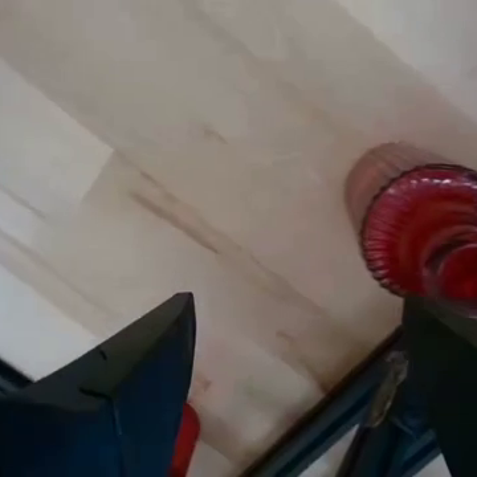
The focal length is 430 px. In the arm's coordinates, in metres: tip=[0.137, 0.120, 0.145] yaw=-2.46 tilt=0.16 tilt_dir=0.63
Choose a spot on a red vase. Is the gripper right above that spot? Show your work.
Red vase: at (428, 207)
Going straight down, the gripper lands at: (326, 179)
Gap right in the image ≈ 0.039 m
Gap up in the image ≈ 0.013 m, ignoring height (the point only appears below the landing spot because of the viewpoint)
Image right, in the arm's axes = (cos(yaw), sin(yaw)) = (cos(-2.46), sin(-2.46)) = (-0.777, -0.630)
Image up, in the arm's axes = (-sin(yaw), cos(yaw)) = (0.630, -0.777)
Move = gap right × image right + gap up × image up = 0.039 × (-0.777, -0.630) + 0.013 × (0.630, -0.777) = (-0.022, -0.035) m
New position = tip + move = (0.137, 0.120) + (-0.022, -0.035) = (0.115, 0.085) m
Distance to move = √((-0.022)² + (-0.035)²) = 0.041 m
Lined up (within 0.02 m)? 0.041 ≥ 0.02, so no
